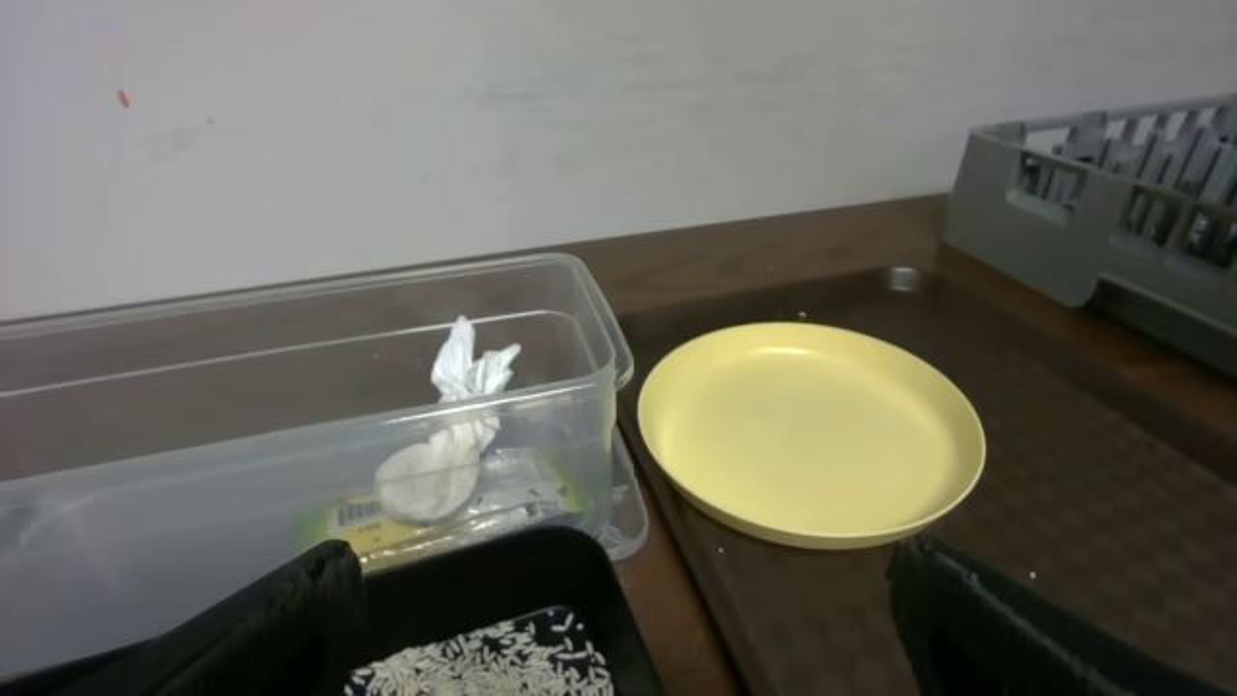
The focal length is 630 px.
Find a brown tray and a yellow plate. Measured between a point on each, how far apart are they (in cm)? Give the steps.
Brown tray: at (1096, 515), depth ≈ 30.5 cm
Yellow plate: at (814, 435), depth ≈ 35.8 cm
Offset across the image ≈ 12.8 cm
Depth offset = 35.8 - 30.5 = 5.3 cm
Total distance = √(offset across the image² + depth offset²) = √(12.8² + 5.3²) = 13.9 cm
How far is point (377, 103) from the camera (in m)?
0.51
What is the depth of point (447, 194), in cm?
56.1
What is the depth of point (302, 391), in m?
0.35
